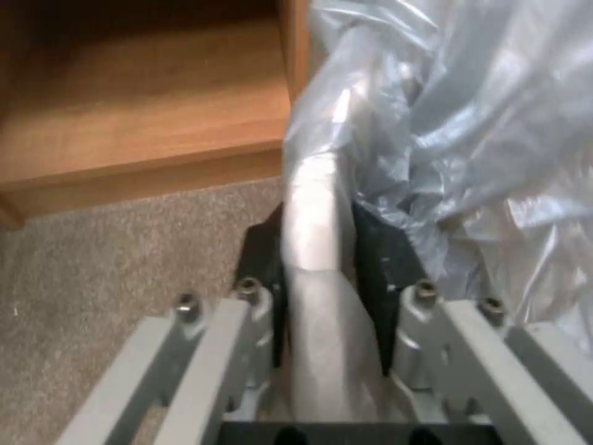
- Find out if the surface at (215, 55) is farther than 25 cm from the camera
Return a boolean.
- True
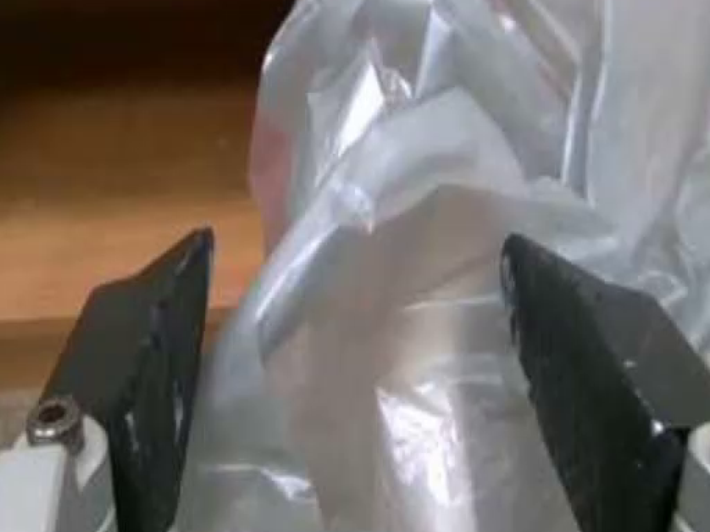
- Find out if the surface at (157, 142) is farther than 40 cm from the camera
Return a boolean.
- True
